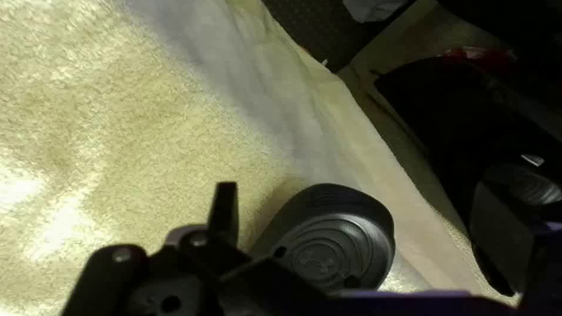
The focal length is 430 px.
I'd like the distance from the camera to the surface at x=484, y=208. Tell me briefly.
The surface at x=484, y=208 is at a depth of 15.4 cm.
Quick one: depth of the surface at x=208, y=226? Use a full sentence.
Measured from the camera, the surface at x=208, y=226 is 12.6 cm away.
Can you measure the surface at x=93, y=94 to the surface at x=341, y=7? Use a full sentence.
A string stretched from the surface at x=93, y=94 to the surface at x=341, y=7 would measure 120.8 cm.
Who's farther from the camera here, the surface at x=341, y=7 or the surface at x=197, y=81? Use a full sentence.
From the camera's viewpoint, the farther of the surface at x=341, y=7 and the surface at x=197, y=81 is the surface at x=341, y=7.
